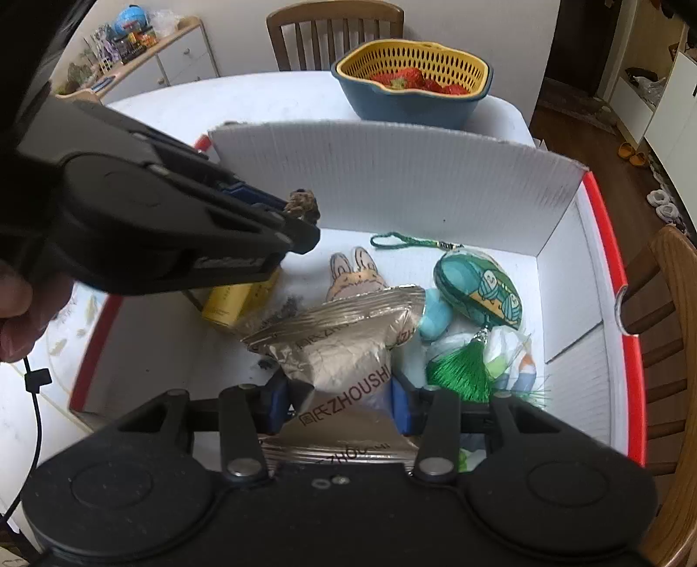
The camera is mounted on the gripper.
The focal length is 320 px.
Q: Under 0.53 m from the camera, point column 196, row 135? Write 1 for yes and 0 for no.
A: 1
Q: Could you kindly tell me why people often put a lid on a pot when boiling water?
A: A lid keeps the heat in, so the water comes to the boil faster and uses less energy.
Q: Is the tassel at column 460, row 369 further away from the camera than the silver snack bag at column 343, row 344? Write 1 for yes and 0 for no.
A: 1
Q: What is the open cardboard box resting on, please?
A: The box is resting on a white table in a home.
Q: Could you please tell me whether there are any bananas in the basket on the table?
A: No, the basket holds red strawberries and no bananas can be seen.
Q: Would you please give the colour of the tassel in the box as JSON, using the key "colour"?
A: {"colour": "green"}
